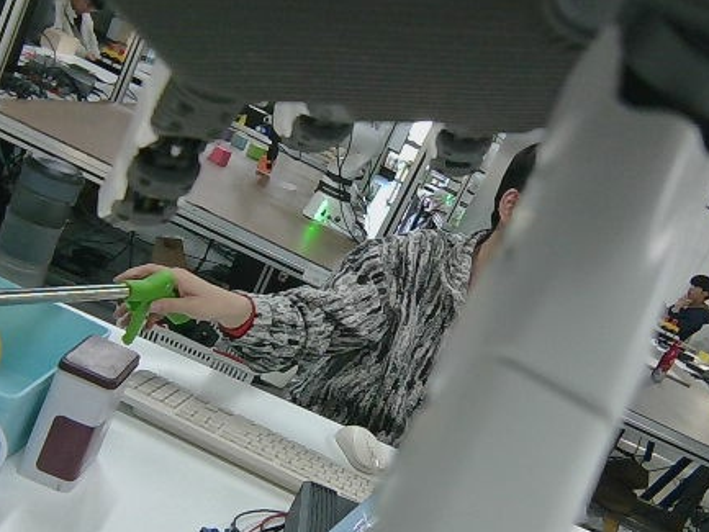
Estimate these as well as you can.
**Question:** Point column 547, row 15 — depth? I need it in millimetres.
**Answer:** 86 mm

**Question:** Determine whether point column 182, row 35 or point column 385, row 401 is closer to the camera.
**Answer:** point column 182, row 35

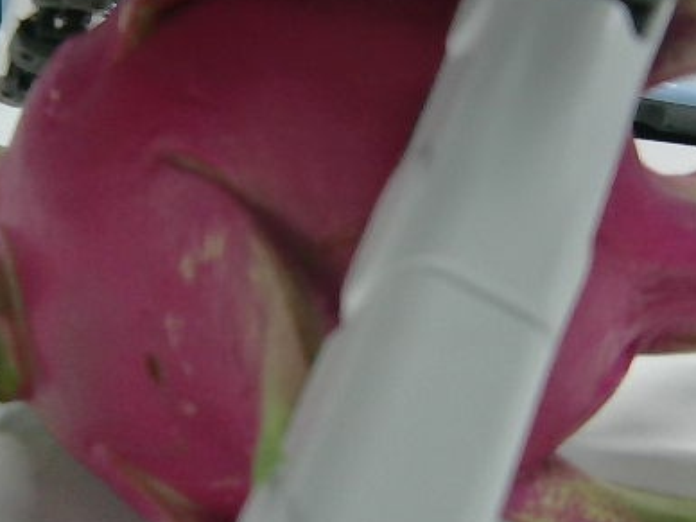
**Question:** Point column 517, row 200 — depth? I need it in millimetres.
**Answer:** 69 mm

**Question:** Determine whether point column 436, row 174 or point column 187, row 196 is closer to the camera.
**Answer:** point column 436, row 174

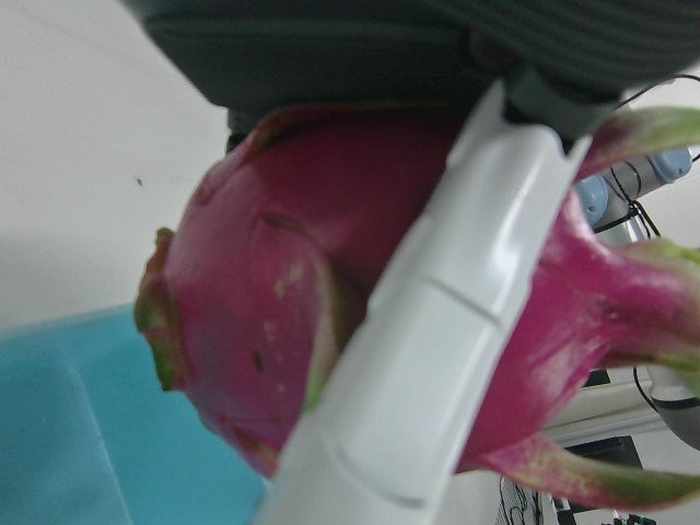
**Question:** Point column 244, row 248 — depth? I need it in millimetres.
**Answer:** 99 mm

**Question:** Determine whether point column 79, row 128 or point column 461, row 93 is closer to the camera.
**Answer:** point column 461, row 93

